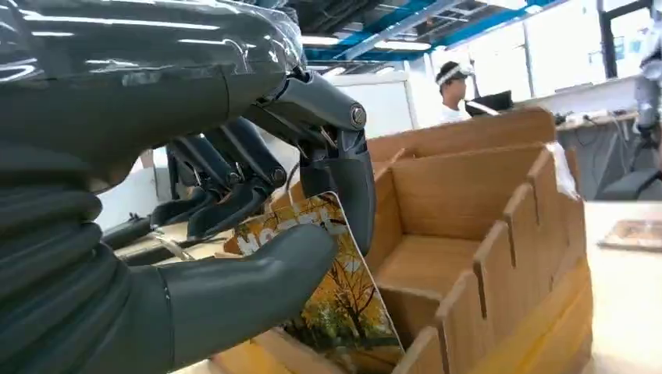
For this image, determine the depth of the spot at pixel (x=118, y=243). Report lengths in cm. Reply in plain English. Roughly 88.5 cm.
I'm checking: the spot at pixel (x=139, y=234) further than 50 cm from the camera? Yes
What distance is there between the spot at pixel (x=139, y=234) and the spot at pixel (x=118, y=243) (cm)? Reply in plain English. Best guess: 6.2 cm.
